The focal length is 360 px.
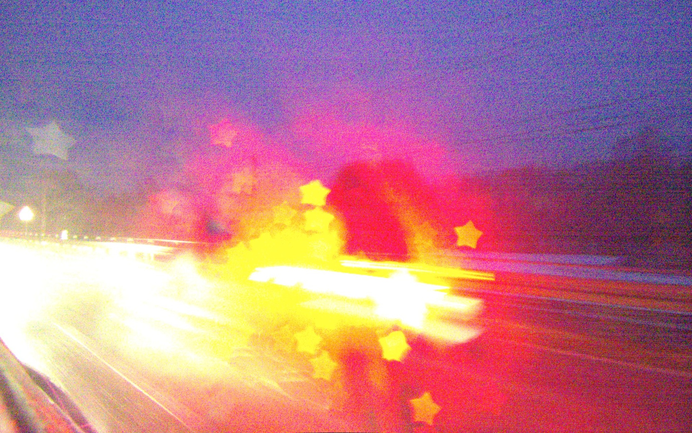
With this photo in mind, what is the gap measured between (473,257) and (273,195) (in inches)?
71.3

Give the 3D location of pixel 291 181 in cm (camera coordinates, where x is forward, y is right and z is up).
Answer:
(306, -42, 28)

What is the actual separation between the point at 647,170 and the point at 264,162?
47.5 m

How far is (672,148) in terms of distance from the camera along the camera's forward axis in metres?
36.2

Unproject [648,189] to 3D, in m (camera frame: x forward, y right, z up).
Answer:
(37.10, 31.73, 2.60)

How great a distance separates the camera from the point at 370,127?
1.97m

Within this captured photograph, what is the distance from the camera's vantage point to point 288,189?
3.22 metres

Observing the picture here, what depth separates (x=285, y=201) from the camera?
328 centimetres

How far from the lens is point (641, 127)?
3773 cm

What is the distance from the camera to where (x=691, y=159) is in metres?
37.8

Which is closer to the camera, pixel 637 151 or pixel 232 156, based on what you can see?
pixel 232 156

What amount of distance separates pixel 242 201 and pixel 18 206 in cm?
3938

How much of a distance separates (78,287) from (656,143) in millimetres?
48664

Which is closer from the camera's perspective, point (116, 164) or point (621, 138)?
point (116, 164)

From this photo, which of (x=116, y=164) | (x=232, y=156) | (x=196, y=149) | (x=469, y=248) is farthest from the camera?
(x=116, y=164)

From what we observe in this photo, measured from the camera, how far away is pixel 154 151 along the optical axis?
127 inches

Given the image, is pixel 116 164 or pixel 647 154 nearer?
pixel 116 164

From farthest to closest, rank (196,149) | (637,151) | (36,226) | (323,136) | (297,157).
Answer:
(637,151), (36,226), (196,149), (297,157), (323,136)

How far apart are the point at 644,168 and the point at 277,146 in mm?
47408

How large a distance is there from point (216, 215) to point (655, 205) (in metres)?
47.3

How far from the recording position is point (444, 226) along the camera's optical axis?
2369 millimetres

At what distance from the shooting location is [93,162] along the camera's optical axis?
3132mm

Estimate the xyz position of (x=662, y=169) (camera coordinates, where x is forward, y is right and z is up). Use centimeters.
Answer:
(3530, 3162, 441)
